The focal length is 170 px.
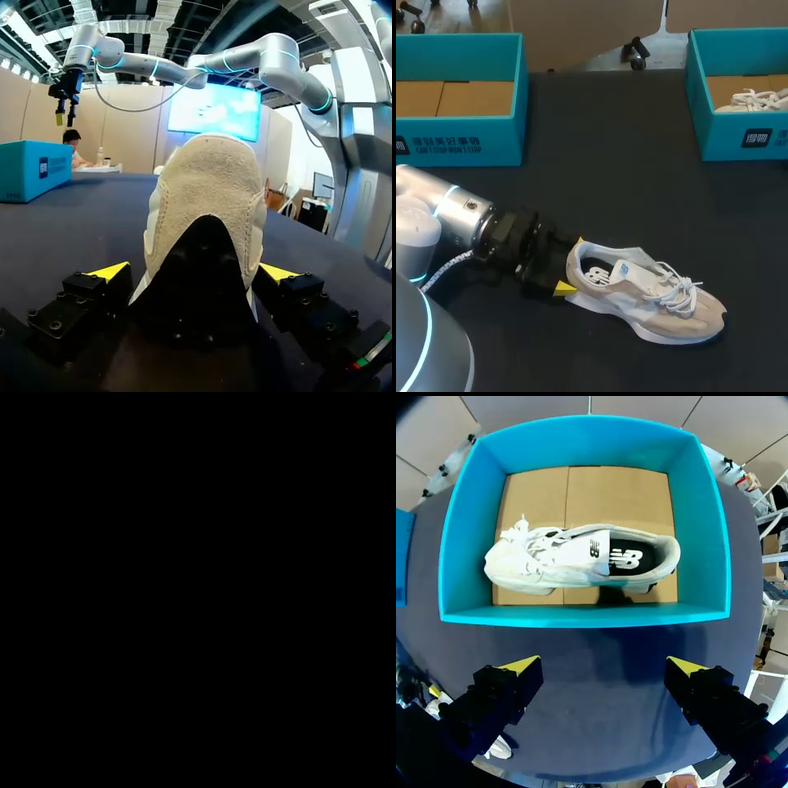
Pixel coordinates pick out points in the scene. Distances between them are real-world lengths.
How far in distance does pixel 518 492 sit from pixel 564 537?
0.205 metres

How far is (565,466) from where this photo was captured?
0.288m

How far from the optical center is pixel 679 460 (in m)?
0.223

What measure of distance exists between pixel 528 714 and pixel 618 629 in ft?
0.956

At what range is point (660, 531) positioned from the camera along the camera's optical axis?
11.55 inches

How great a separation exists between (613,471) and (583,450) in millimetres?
80

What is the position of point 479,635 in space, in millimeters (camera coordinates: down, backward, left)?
(89, -300, 240)

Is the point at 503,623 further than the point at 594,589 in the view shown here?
No

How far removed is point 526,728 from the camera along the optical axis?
306mm

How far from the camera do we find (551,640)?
30.0 cm

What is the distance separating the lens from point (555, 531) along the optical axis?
20.5 cm

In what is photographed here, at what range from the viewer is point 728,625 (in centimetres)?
30.0

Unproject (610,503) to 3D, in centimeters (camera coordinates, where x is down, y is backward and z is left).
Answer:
(-16.7, -29.2, -3.2)

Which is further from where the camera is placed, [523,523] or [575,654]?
[575,654]

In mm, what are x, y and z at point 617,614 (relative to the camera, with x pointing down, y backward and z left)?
(25, -187, -27)

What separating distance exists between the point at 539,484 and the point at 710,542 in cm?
32.6

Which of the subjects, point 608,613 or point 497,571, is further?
point 497,571

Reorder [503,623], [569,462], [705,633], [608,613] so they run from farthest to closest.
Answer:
1. [705,633]
2. [569,462]
3. [608,613]
4. [503,623]

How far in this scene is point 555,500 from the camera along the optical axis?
0.957 feet

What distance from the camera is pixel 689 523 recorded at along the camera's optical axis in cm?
24.1

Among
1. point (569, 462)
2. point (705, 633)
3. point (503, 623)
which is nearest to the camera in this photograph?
point (503, 623)

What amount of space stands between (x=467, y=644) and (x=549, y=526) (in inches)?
12.18

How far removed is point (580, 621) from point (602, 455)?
1.012 ft
